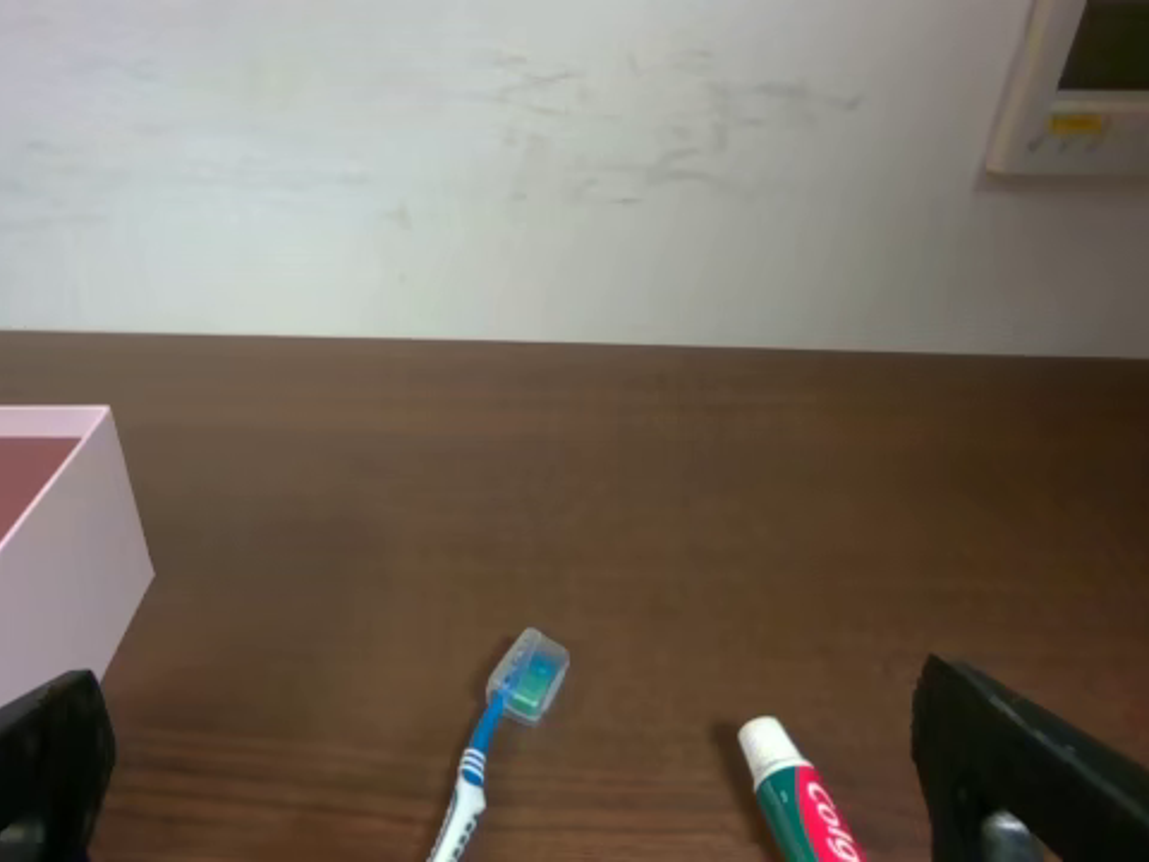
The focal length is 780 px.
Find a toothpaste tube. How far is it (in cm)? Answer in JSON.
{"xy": [803, 803], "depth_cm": 25.0}
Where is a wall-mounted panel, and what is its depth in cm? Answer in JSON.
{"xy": [1126, 87], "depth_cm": 50.0}
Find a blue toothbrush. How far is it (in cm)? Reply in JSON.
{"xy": [472, 767], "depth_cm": 27.3}
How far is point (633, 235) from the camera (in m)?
0.59
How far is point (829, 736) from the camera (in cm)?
29.9
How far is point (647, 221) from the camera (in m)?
0.58
